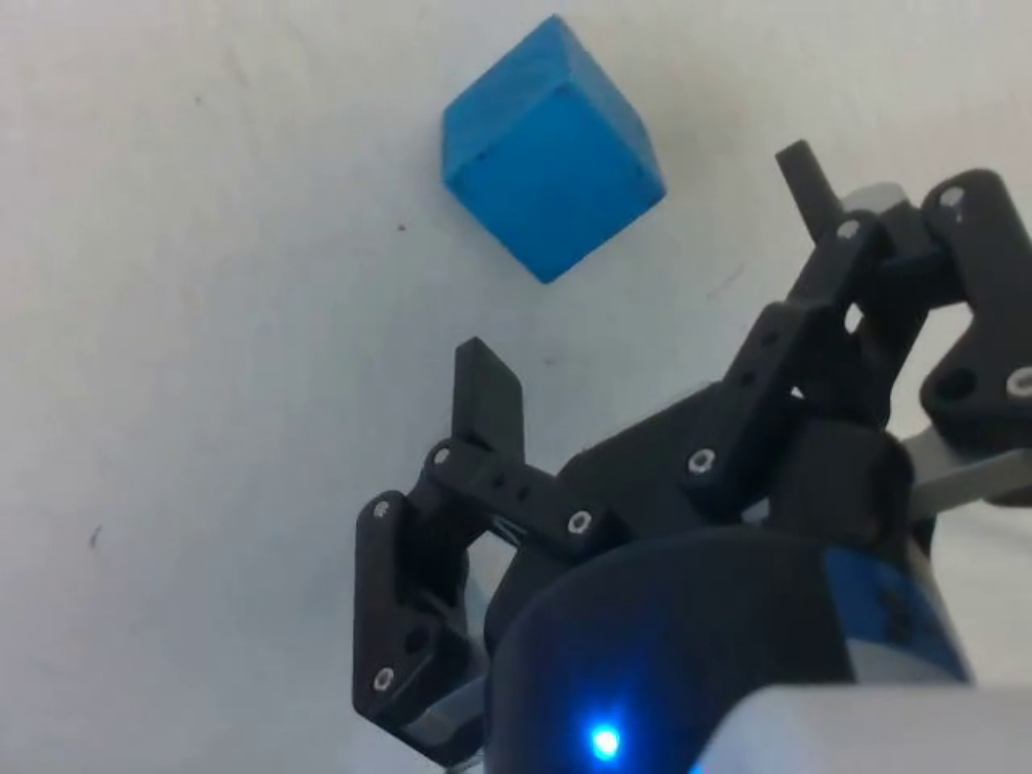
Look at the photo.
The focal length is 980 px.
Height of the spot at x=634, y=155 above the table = 0.047 m
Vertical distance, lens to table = 0.312 m
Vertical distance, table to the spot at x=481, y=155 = 0.049 m
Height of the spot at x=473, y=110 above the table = 0.021 m
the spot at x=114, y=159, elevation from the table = 0.000 m
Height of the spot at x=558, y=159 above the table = 0.049 m
